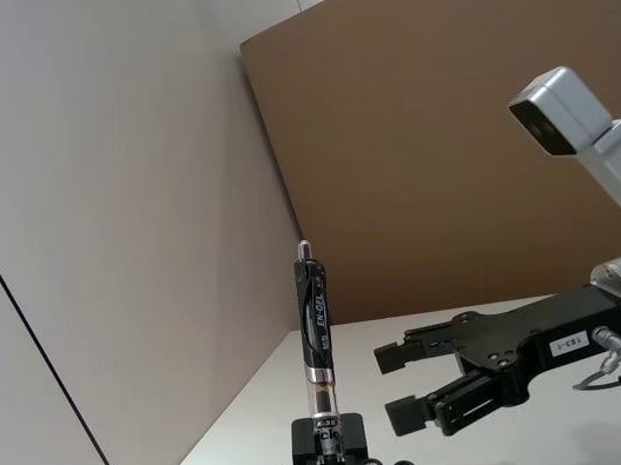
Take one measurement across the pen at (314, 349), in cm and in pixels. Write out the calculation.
Physical size ≈ 1.1 cm
Opposite edges: (303, 351), (331, 348)
Apparent size = √((331 − 303)² + (351 − 348)²) = 28 px
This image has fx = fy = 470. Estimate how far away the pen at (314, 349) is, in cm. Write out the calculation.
Distance from the camera = focal length × physical size / apparent size = 470 × 1.1 / 28 = 18.5 cm
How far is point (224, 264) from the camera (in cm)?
73.4
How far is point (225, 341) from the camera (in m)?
0.712
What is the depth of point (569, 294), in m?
0.300
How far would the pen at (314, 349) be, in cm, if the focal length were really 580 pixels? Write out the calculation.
Distance from the camera = focal length × physical size / apparent size = 580 × 1.1 / 28 = 22.8 cm
